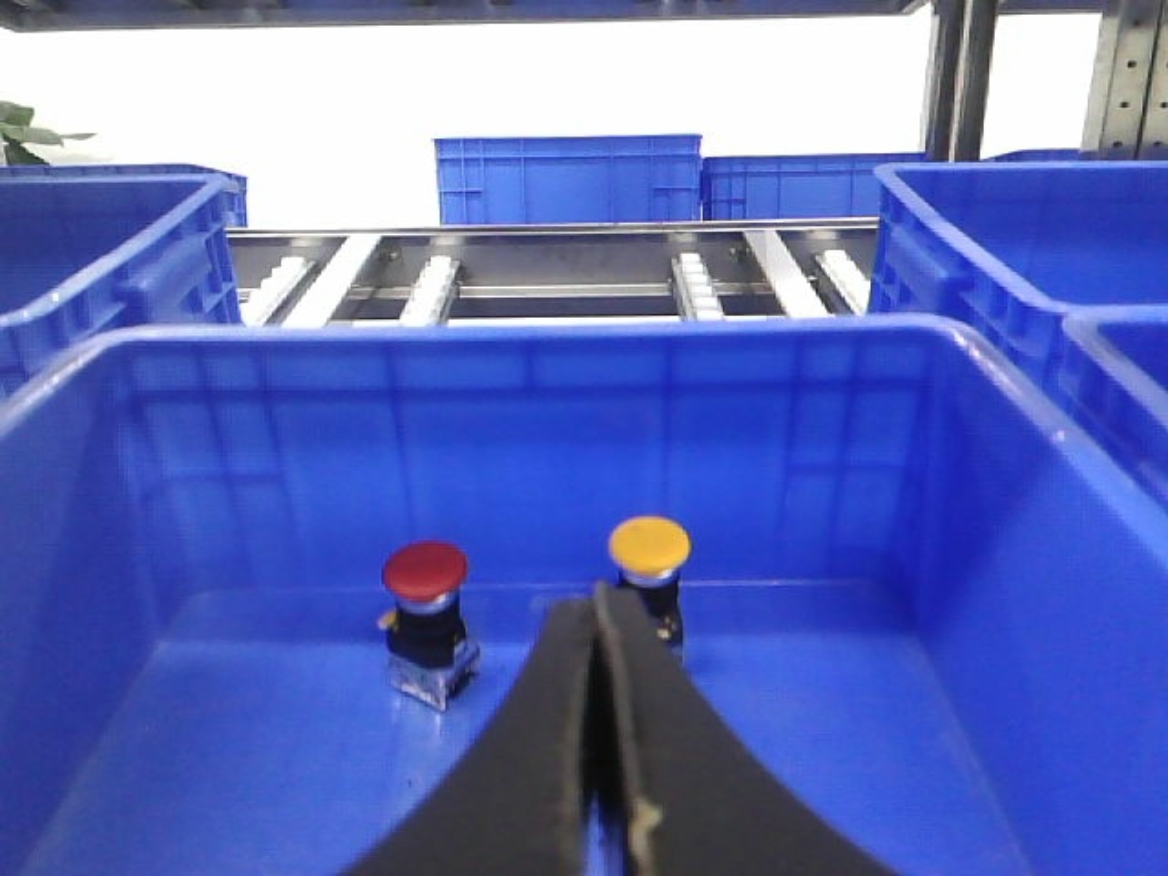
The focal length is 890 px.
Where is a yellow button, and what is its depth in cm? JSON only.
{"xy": [646, 546], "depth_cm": 40.8}
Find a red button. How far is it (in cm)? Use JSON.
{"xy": [424, 570], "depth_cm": 40.1}
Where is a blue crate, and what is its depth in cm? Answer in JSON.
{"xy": [533, 181], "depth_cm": 131.2}
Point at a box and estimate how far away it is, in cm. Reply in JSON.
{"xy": [70, 283], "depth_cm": 49.5}
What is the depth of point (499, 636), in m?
0.465
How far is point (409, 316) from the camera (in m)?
0.873
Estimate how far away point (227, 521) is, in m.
0.473
